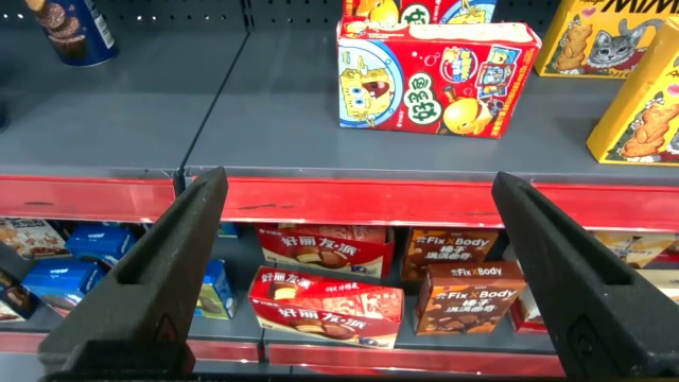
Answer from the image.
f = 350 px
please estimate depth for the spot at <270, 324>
~693 mm
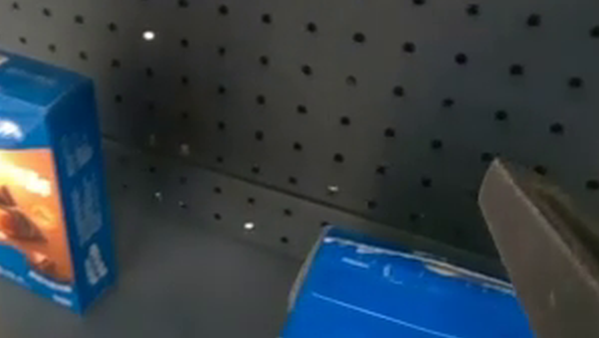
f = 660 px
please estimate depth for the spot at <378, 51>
~351 mm
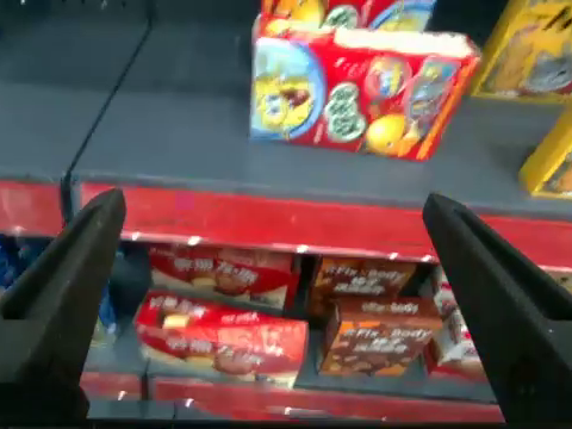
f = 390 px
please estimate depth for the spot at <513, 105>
~437 mm
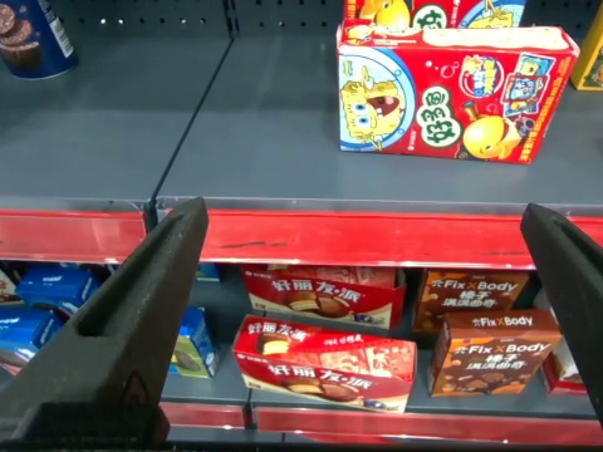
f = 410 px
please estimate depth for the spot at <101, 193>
~322 mm
